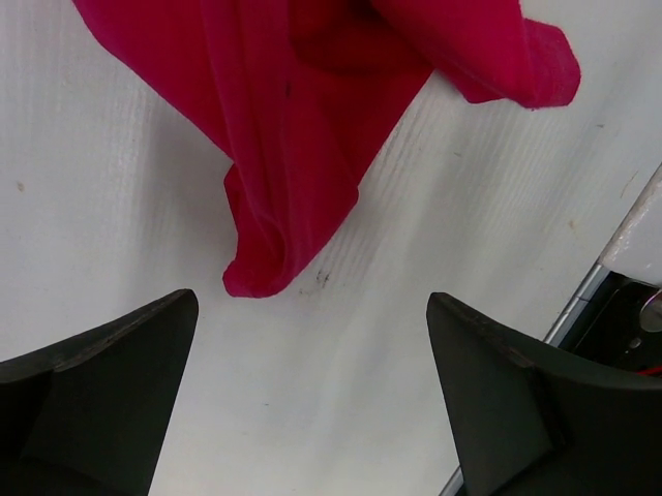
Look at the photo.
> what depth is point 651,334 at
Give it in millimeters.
241 mm
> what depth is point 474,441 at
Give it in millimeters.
106 mm
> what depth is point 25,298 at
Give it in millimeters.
179 mm
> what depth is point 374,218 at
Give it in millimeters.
184 mm
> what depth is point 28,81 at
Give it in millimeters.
143 mm
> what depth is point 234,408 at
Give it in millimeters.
224 mm
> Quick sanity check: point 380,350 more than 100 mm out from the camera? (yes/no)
yes
